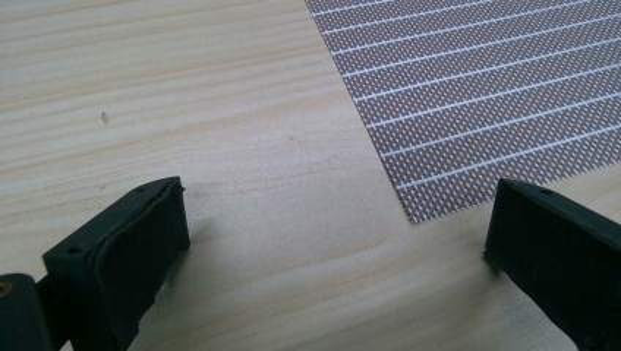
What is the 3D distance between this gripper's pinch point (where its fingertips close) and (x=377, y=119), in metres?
0.032

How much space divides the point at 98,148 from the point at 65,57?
0.052m

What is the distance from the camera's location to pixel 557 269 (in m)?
0.066

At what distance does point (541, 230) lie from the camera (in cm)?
6.9

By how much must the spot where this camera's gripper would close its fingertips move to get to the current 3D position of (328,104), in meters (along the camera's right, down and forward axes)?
(-0.003, -0.034, 0.006)

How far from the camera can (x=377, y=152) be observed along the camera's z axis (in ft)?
0.361

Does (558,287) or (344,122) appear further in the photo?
(344,122)

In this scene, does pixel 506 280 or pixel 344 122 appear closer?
pixel 506 280

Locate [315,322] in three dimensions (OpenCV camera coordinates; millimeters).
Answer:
(1, 40, 86)

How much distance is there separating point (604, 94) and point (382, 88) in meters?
0.085

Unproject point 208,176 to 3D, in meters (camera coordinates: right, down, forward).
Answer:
(-0.034, 0.000, 0.106)

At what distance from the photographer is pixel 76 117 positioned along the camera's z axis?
0.117 metres

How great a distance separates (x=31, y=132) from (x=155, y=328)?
0.286ft

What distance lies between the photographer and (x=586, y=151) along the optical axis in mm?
110

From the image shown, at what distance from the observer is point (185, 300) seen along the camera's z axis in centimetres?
8.9

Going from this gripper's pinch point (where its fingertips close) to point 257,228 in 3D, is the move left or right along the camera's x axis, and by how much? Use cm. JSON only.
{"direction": "left", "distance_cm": 2.6}

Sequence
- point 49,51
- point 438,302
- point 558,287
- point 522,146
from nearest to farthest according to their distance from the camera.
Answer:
point 558,287 → point 438,302 → point 522,146 → point 49,51

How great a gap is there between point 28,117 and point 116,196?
0.053 metres

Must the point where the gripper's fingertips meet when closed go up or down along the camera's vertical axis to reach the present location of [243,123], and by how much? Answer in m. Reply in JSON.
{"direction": "up", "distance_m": 0.026}

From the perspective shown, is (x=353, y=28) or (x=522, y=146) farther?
(x=353, y=28)

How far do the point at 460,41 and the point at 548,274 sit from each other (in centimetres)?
10.3

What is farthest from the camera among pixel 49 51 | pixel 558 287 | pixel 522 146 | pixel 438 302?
pixel 49 51

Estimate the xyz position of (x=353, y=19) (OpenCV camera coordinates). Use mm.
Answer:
(19, -69, 141)

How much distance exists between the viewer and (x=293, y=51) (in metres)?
0.132

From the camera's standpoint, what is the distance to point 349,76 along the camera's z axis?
0.412 ft

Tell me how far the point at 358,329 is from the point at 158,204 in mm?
61

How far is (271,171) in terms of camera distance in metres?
0.107
